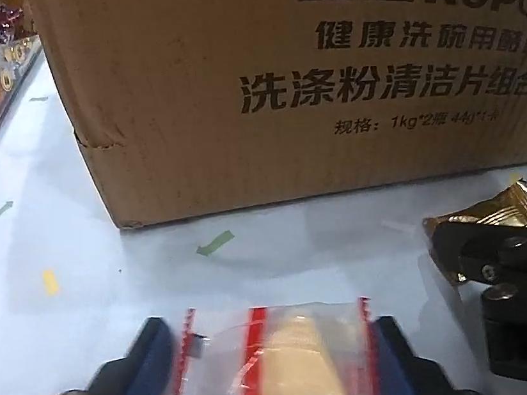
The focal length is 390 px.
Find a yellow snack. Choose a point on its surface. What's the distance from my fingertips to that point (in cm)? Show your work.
Where the fingertips would meet: at (268, 326), depth ≈ 13.1 cm
Yellow snack: at (300, 379), depth ≈ 10.6 cm
Forward = object depth - fingertip depth = 10.6 - 13.1 = -2.5 cm
Right of the fingertips ≈ 0.9 cm
Down from the fingertips ≈ 1.0 cm
Total distance = √(forward² + right² + down²) = √((-2.5)² + 0.9² + 1.0²) = 2.8 cm
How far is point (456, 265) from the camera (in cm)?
12.5
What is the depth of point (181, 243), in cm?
14.6
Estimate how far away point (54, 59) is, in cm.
8.6
